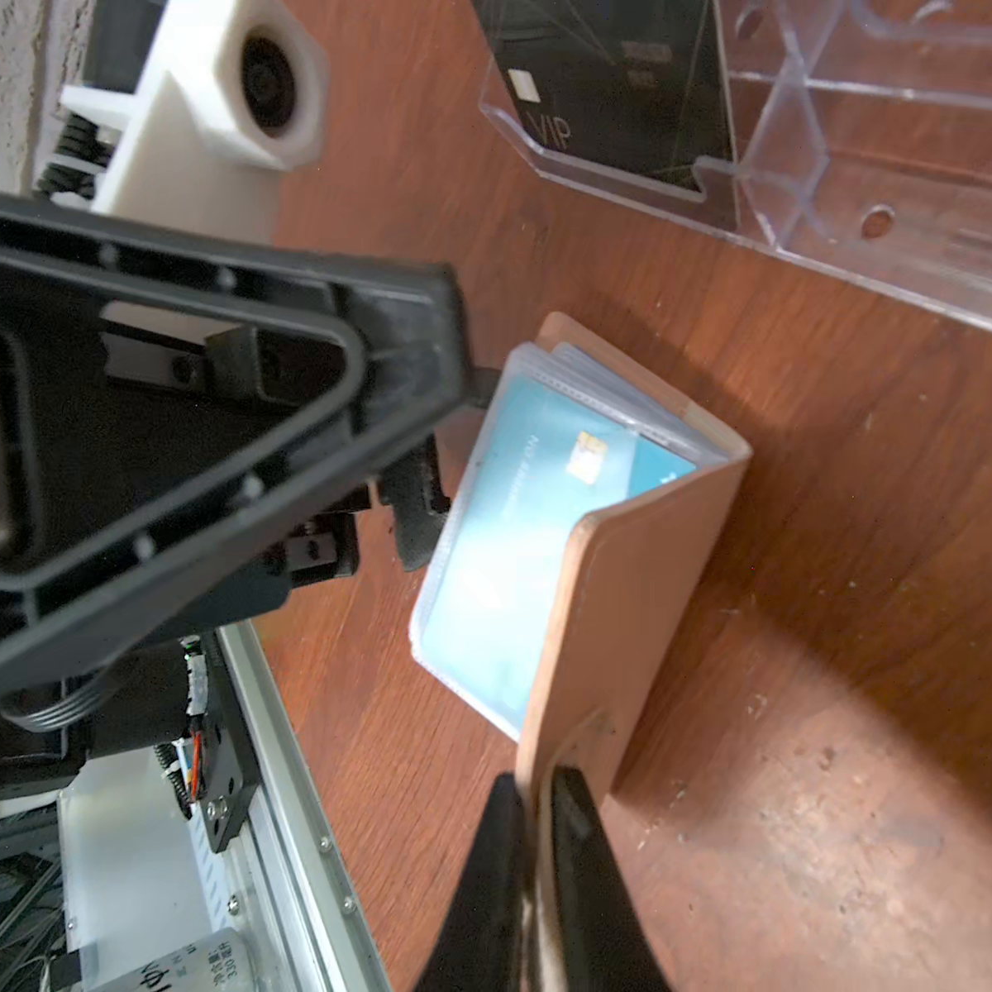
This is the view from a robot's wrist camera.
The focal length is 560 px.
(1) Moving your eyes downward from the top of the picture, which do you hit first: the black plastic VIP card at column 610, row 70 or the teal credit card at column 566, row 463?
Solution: the black plastic VIP card
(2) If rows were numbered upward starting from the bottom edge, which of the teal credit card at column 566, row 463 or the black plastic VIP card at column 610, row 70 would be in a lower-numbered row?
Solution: the teal credit card
